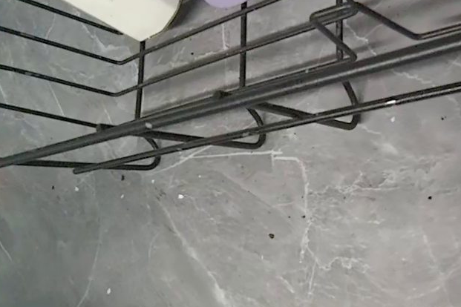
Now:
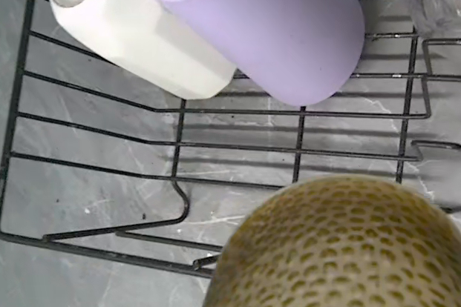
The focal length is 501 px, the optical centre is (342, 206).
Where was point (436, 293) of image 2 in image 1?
moved
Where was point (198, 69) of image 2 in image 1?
out of view
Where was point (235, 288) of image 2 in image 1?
moved
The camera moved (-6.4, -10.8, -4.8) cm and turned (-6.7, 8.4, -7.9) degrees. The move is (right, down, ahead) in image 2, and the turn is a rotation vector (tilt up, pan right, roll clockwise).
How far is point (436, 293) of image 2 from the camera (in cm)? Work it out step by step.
In image 1: it moved, so can't triangulate
Depth ≈ 8.7 cm
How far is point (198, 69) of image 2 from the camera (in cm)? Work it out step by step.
In image 1: out of view, so can't triangulate
Depth ≈ 34.3 cm
